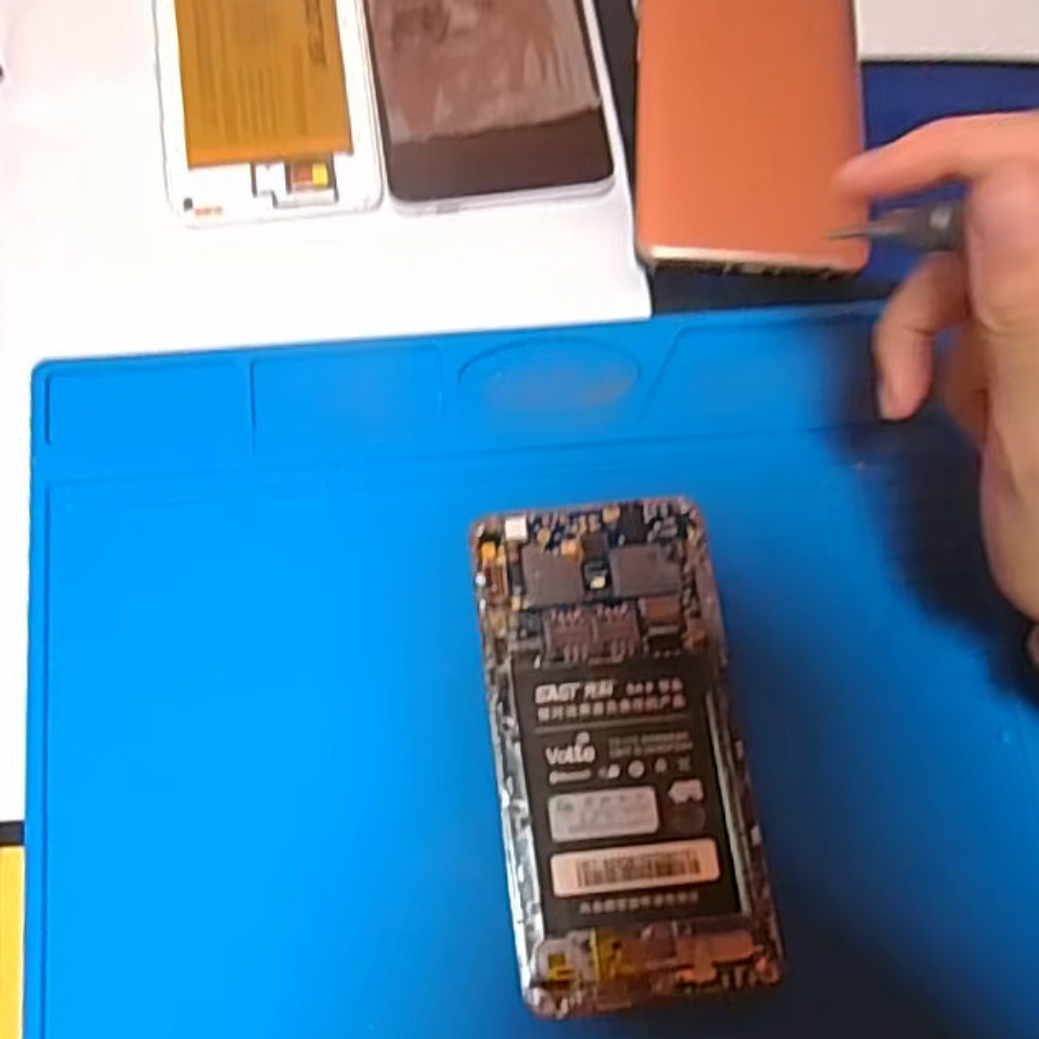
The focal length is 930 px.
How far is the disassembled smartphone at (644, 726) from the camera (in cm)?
26.8
